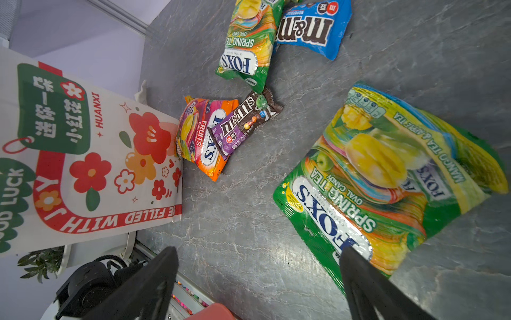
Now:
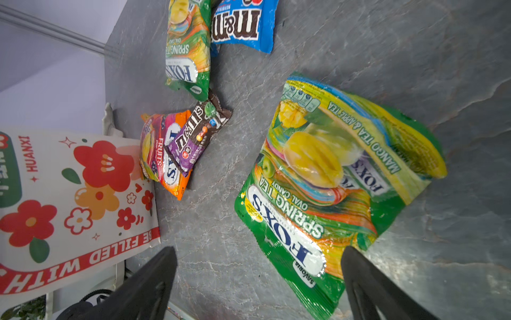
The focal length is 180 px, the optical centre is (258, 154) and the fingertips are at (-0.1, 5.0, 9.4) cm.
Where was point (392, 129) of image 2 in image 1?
[462, 144]
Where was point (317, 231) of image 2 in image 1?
[369, 225]
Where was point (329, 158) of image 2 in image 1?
[394, 161]
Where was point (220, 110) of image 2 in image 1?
[272, 104]
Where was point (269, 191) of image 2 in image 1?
[322, 183]
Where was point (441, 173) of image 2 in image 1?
[503, 189]
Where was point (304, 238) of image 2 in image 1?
[353, 230]
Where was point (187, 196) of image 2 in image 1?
[219, 179]
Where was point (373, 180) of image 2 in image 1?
[436, 186]
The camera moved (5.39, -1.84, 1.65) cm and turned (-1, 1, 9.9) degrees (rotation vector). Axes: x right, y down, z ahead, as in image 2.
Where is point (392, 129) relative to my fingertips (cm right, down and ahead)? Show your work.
Same point in image 1: (462, 144)
Lens distortion: small
Without the rotation = (462, 144) rotated by (1, -1, -9.9) degrees = (451, 107)
Disparity in x = 451 − 392 = 59 px
Pixels from centre = 451 − 258 = 193 px
Depth = (focal length × move right − pixels from centre × move ahead) ÷ disparity = (180 × 5.39 − 193 × 1.65) ÷ 59 = (970.2 − 318.45) ÷ 59 = 651.75 ÷ 59 = 11.0 cm
Right of the camera = (x − centre x) × depth ÷ focal length = (392 − 258) × 11.0 ÷ 180 = 8.2 cm
Down from the camera = (y − centre y) × depth ÷ focal length = (129 − 154) × 11.0 ÷ 180 = -1.5 cm
From the fingertips = (right, down, depth) − fingertips = (8.2, -1.5, 11.0) − (-0.1, 5.0, 9.4) = (8.3, -6.5, 1.6) cm
Between the fingers? no
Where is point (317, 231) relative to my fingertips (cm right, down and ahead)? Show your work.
Same point in image 1: (369, 225)
Lens distortion: small
Without the rotation = (369, 225) rotated by (1, -1, -9.9) degrees = (374, 201)
Disparity in x = 374 − 317 = 57 px
Pixels from centre = 374 − 258 = 116 px
Depth = (focal length × move right − pixels from centre × move ahead) ÷ disparity = (180 × 5.39 − 116 × 1.65) ÷ 57 = (970.2 − 191.4) ÷ 57 = 778.8 ÷ 57 = 13.7 cm
Right of the camera ≈ 4.5 cm
Down from the camera ≈ 5.5 cm
From the fingertips = (right, down, depth) − fingertips = (4.5, 5.5, 13.7) − (-0.1, 5.0, 9.4) = (4.6, 0.5, 4.3) cm
Between the fingers? no
